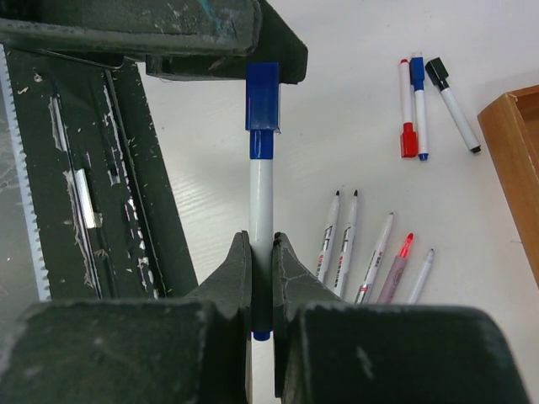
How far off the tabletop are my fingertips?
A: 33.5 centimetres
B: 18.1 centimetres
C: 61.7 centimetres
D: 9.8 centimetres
B
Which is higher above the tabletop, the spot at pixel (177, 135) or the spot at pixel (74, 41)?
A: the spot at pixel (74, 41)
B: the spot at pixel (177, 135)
A
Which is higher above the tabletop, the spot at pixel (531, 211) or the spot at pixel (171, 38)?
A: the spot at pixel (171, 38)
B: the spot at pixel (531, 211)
A
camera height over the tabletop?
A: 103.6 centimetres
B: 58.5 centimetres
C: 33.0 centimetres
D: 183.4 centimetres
C
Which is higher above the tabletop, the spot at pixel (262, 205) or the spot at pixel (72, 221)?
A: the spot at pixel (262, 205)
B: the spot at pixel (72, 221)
A
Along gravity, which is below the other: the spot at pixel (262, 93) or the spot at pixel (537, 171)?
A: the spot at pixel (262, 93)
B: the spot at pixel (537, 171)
B
